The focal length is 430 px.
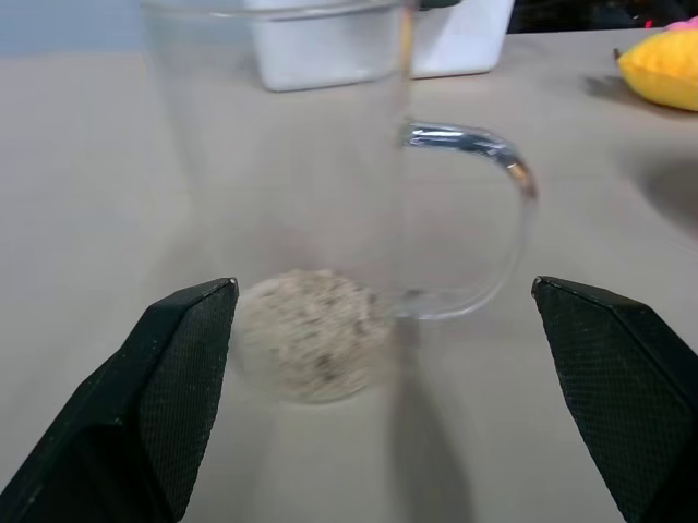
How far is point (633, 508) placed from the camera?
67mm

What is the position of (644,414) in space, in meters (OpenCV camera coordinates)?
(0.045, 0.023, 0.065)

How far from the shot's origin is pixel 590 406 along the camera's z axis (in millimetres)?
78

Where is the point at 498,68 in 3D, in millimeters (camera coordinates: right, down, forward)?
(156, -203, 444)

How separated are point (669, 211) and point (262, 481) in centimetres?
23.3

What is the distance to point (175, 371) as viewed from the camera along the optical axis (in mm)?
67

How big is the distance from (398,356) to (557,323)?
0.07 meters

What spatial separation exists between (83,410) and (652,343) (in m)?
0.08

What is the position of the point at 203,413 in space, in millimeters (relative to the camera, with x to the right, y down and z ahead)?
(-26, 27, 76)

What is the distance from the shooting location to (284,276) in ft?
0.51

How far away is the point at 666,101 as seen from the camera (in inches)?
13.19

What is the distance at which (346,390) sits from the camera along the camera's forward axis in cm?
13.8

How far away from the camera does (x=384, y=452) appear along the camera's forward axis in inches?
4.85

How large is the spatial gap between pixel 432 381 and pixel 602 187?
0.565 ft

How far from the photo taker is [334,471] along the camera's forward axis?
11.9 cm

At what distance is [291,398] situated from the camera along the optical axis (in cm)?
13.7

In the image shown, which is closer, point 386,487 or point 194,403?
point 194,403

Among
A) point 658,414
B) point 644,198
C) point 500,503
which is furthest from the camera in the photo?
point 644,198

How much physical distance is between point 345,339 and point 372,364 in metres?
0.01

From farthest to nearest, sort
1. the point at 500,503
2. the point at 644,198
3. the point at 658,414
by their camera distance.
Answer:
1. the point at 644,198
2. the point at 500,503
3. the point at 658,414

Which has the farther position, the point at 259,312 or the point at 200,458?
the point at 259,312

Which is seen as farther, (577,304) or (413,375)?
(413,375)
